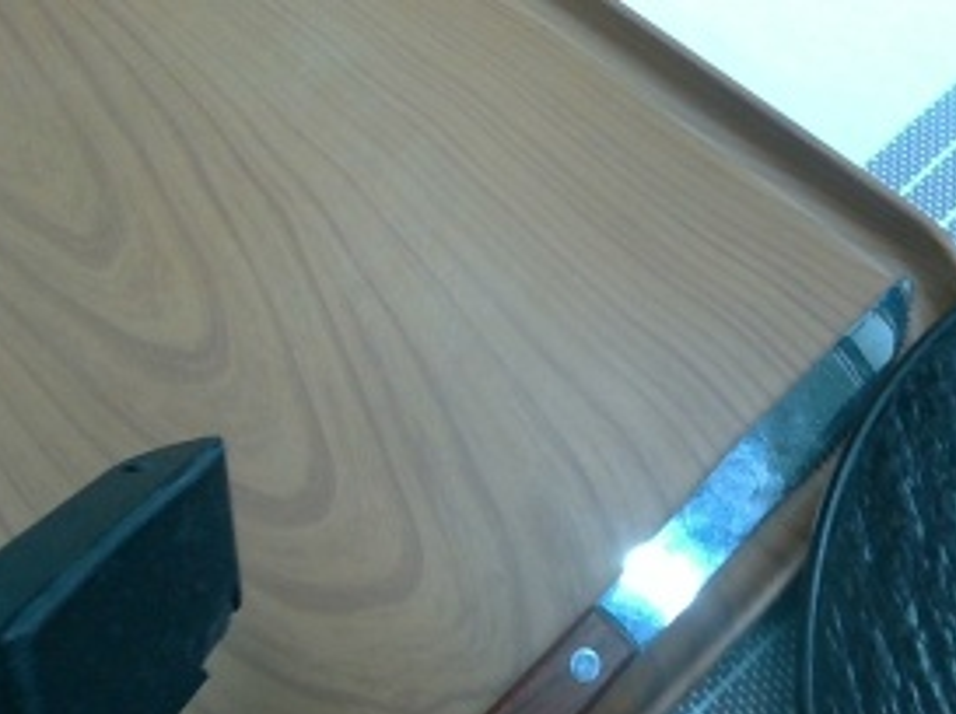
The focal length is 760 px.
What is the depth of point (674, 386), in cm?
17.6
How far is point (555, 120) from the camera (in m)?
0.205
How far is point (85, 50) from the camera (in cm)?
22.3
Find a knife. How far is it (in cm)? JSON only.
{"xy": [800, 428], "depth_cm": 16.8}
